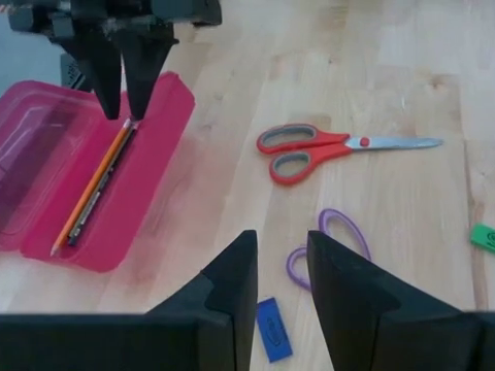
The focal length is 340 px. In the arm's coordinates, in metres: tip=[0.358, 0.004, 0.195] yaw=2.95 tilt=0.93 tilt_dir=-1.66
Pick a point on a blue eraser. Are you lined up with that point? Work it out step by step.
Blue eraser: pixel (269, 321)
Spot straight below the gripper: (298, 342)
Offset right in the image ≈ -0.024 m
Offset up in the image ≈ 0.017 m
Image right, in the arm's axes = (cos(yaw), sin(yaw)) = (cos(2.95), sin(2.95)) = (-0.982, 0.190)
Image up, in the arm's axes = (-sin(yaw), cos(yaw)) = (-0.190, -0.982)
Move = offset right · image right + offset up · image up = -0.024 · (-0.982, 0.190) + 0.017 · (-0.190, -0.982) = (0.020, -0.021) m
New position = tip + move = (0.358, 0.004) + (0.020, -0.021) = (0.378, -0.017) m
Distance to move = √(0.020² + (-0.021)²) = 0.029 m
Lined up (within 0.02 m)? 0.029 ≥ 0.02, so no
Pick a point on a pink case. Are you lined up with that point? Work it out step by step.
Pink case: pixel (1, 192)
Spot straight below the gripper: (298, 342)
Offset right in the image ≈ -0.335 m
Offset up in the image ≈ 0.164 m
Image right, in the arm's axes = (cos(yaw), sin(yaw)) = (cos(2.95), sin(2.95)) = (-0.982, 0.190)
Image up, in the arm's axes = (-sin(yaw), cos(yaw)) = (-0.190, -0.982)
Move = offset right · image right + offset up · image up = -0.335 · (-0.982, 0.190) + 0.164 · (-0.190, -0.982) = (0.298, -0.225) m
New position = tip + move = (0.358, 0.004) + (0.298, -0.225) = (0.656, -0.221) m
Distance to move = √(0.298² + (-0.225)²) = 0.373 m
Lined up (within 0.02 m)? 0.373 ≥ 0.02, so no
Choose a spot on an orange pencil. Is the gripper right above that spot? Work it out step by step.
Orange pencil: pixel (117, 143)
Spot straight below the gripper: (298, 342)
Offset right in the image ≈ -0.203 m
Offset up in the image ≈ 0.222 m
Image right, in the arm's axes = (cos(yaw), sin(yaw)) = (cos(2.95), sin(2.95)) = (-0.982, 0.190)
Image up, in the arm's axes = (-sin(yaw), cos(yaw)) = (-0.190, -0.982)
Move = offset right · image right + offset up · image up = -0.203 · (-0.982, 0.190) + 0.222 · (-0.190, -0.982) = (0.157, -0.257) m
New position = tip + move = (0.358, 0.004) + (0.157, -0.257) = (0.515, -0.253) m
Distance to move = √(0.157² + (-0.257)²) = 0.301 m
Lined up (within 0.02 m)? 0.301 ≥ 0.02, so no
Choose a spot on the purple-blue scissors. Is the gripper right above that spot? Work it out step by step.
Purple-blue scissors: pixel (329, 212)
Spot straight below the gripper: (298, 342)
Offset right in the image ≈ 0.038 m
Offset up in the image ≈ 0.114 m
Image right, in the arm's axes = (cos(yaw), sin(yaw)) = (cos(2.95), sin(2.95)) = (-0.982, 0.190)
Image up, in the arm's axes = (-sin(yaw), cos(yaw)) = (-0.190, -0.982)
Move = offset right · image right + offset up · image up = 0.038 · (-0.982, 0.190) + 0.114 · (-0.190, -0.982) = (-0.059, -0.105) m
New position = tip + move = (0.358, 0.004) + (-0.059, -0.105) = (0.299, -0.101) m
Distance to move = √((-0.059)² + (-0.105)²) = 0.120 m
Lined up (within 0.02 m)? 0.120 ≥ 0.02, so no
